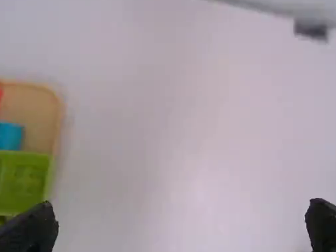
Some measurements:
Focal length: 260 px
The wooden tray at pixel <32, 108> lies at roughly 32.5 cm from the camera.
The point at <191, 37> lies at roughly 36.8 cm from the camera.
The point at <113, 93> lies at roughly 34.2 cm from the camera.
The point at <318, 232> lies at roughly 8.6 cm from the camera.
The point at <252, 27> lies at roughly 38.4 cm from the camera.
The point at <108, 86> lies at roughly 34.3 cm from the camera.
